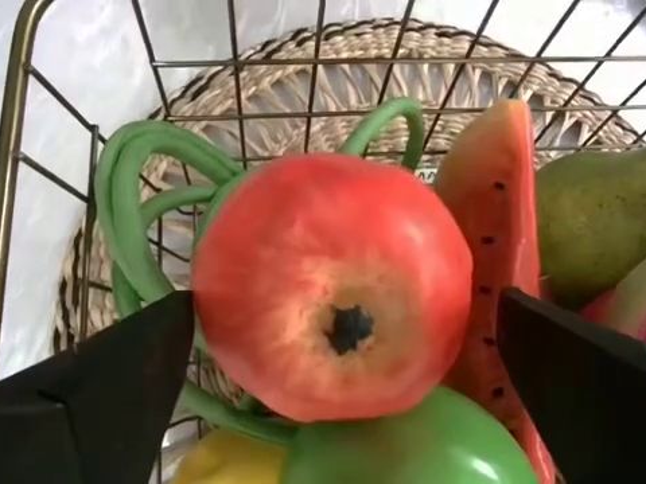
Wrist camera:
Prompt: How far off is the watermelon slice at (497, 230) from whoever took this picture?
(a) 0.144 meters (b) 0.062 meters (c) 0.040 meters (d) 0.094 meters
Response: a

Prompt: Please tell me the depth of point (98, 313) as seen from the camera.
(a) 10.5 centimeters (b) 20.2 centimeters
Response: b

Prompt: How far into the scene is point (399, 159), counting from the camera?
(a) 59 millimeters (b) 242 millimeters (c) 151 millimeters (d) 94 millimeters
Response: b

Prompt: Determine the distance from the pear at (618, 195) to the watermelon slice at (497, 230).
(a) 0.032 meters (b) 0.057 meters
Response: b

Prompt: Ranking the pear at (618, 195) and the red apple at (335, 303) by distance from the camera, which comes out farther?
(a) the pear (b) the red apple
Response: a

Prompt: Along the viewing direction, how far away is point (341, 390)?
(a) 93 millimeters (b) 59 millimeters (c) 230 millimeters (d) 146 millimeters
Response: a

